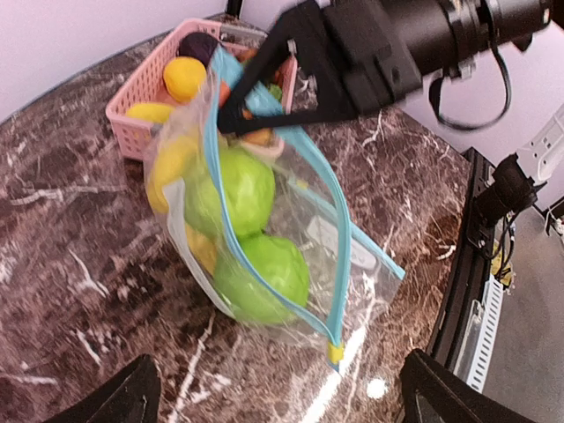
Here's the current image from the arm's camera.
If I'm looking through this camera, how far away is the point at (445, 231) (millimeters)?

The camera's distance to the point at (445, 231) comes out to 439 mm.

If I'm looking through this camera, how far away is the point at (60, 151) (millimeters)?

The camera's distance to the point at (60, 151) comes out to 344 mm.

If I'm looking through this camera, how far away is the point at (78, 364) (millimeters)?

The camera's distance to the point at (78, 364) comes out to 229 mm.

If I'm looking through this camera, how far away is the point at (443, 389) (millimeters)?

The camera's distance to the point at (443, 389) comes out to 63 mm.

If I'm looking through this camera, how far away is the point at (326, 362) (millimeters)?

The camera's distance to the point at (326, 362) comes out to 294 mm.

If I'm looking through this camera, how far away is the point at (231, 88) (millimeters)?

The camera's distance to the point at (231, 88) comes out to 156 mm.

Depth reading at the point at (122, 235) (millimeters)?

The point at (122, 235) sits 312 mm from the camera.

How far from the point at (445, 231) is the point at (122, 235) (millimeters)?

The distance of the point at (122, 235) from the point at (445, 231) is about 469 mm.

